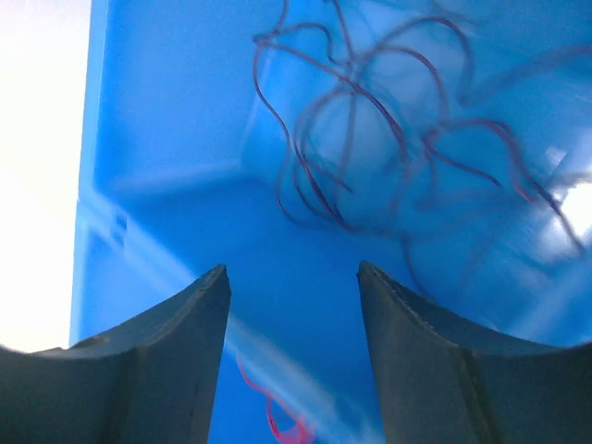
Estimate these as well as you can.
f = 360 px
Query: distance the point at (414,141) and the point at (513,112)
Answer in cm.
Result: About 4.8 cm.
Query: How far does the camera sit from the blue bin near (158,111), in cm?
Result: Somewhere near 18.8 cm.
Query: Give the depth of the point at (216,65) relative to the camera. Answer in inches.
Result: Somewhere near 8.0 in.
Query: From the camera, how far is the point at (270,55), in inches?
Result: Around 9.1 in.
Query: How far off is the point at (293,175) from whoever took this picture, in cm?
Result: The point at (293,175) sits about 24.5 cm away.
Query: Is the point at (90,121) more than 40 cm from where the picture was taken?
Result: No
